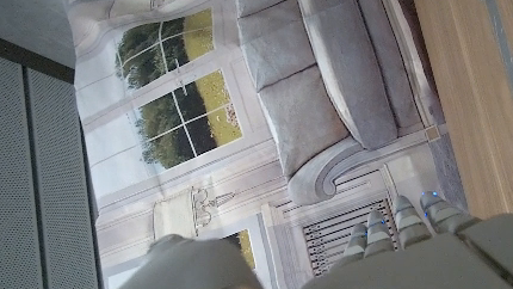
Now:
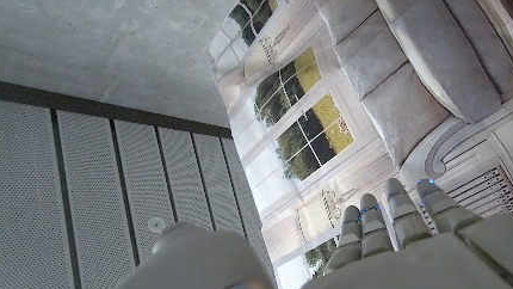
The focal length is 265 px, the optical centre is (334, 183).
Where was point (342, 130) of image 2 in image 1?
[230, 120]
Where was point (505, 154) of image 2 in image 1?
[392, 189]
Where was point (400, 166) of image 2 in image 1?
[289, 178]
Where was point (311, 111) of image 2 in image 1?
[194, 86]
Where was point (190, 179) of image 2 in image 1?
[6, 131]
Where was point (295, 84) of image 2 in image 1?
[178, 45]
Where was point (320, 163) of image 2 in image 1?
[195, 152]
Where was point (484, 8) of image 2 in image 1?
[397, 37]
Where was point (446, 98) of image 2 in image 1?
[348, 116]
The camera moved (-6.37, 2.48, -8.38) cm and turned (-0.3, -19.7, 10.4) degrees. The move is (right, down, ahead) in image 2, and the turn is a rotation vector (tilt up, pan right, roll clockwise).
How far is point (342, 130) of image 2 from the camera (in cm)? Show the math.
In image 1: (230, 120)
Lens distortion: small, but non-square pixels can throw off triangulation
Depth ≈ 72.8 cm
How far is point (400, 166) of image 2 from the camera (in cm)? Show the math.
In image 1: (289, 178)
Lens distortion: small
Corrected for the turn = (289, 178) rotated by (0.3, 19.7, -10.4) degrees = (380, 176)
Parallax in x = 380 - 400 = -20 px
Pixels from centre = 380 - 334 = 46 px
Depth = (focal length * move right - pixels from centre * move ahead) / parallax = (265 * (-6.37) - 46 * (-8.38)) / (-20) = (-1688.05 - (-385.48)) / (-20) = -1302.57 / (-20) = 65.1 cm
